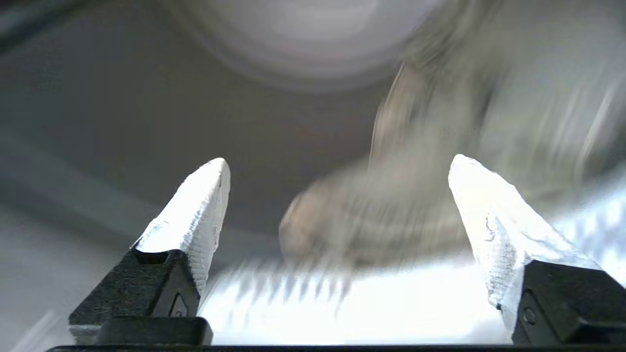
Q: Depth to the spot at x=362, y=326, please. Measure in inches. Number only.
A: 8
Q: Camera-to-spot at x=411, y=321 range in inches? Number only.
A: 8
Q: Report the depth value at the spot at x=448, y=283. Measure in inches. Number only.
A: 8
